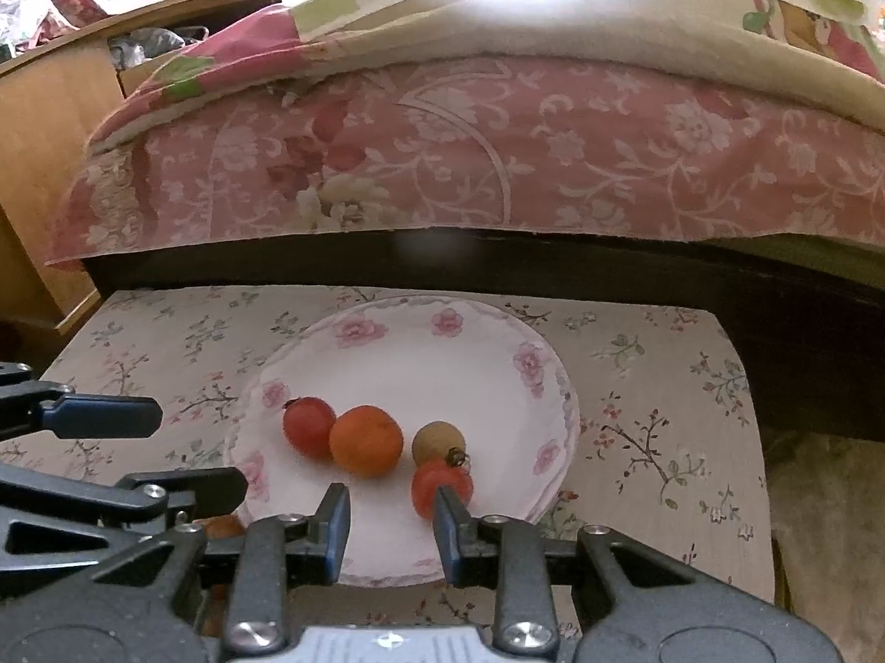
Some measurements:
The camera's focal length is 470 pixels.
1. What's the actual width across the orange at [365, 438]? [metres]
0.037 m
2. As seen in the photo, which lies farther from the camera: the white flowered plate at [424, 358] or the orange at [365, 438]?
the white flowered plate
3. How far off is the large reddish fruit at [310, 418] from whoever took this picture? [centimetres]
24.5 cm
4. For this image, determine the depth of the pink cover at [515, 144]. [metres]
0.255 m
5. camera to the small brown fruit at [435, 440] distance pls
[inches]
8.9 in
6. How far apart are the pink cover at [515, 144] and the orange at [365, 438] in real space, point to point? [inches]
7.9 in
